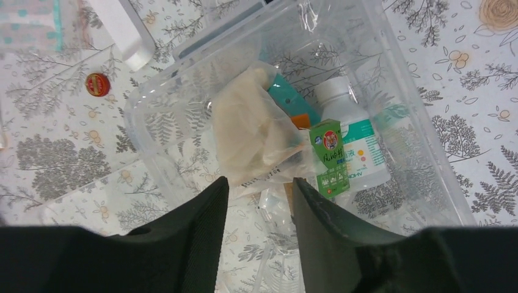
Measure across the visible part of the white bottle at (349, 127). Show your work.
Real span: about 9.9 cm
Endpoints: (330, 78), (372, 186)
Apparent span = sqrt((372 - 330)^2 + (186 - 78)^2) = 116 px
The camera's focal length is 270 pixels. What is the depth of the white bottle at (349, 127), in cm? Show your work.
Depth = focal length * real span / apparent span = 270 * 9.9 / 116 = 23.0 cm
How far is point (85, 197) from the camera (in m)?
0.333
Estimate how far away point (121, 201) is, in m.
0.326
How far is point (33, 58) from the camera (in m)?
0.304
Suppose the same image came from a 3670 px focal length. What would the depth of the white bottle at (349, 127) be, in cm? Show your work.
Depth = focal length * real span / apparent span = 3670 * 9.9 / 116 = 313.2 cm
